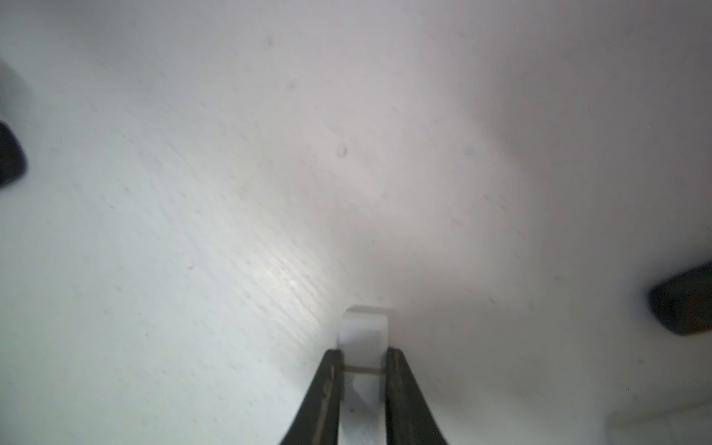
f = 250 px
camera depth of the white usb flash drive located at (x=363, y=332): 87 millimeters
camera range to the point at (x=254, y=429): 99 millimeters
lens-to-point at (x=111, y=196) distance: 93 millimeters
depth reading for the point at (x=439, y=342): 90 millimeters
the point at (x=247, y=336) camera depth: 95 millimeters
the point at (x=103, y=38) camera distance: 88 millimeters
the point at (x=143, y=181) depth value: 91 millimeters
